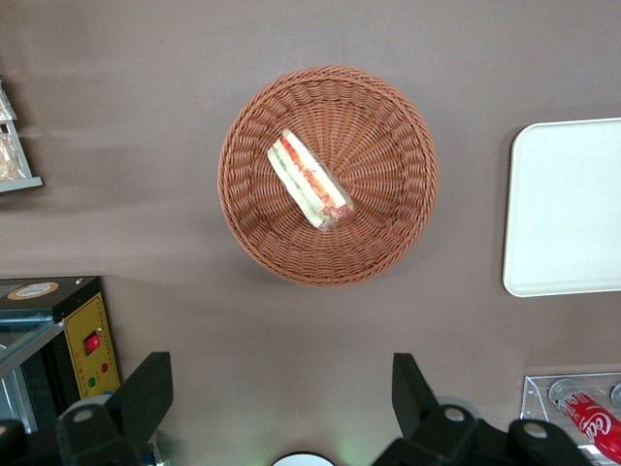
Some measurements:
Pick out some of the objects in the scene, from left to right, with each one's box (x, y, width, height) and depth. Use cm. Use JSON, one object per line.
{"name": "black and yellow machine", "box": [0, 277, 120, 155], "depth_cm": 48.6}
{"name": "clear plastic food package", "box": [0, 132, 26, 50], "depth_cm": 53.2}
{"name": "white round object", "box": [59, 394, 53, 24], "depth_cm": 57.6}
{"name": "brown wicker basket", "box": [218, 66, 220, 220], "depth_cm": 52.2}
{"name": "wrapped sandwich", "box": [267, 129, 88, 102], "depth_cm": 44.1}
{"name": "white tray", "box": [504, 118, 117, 179], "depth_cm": 57.3}
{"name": "red coca-cola bottle", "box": [549, 379, 72, 84], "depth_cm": 56.5}

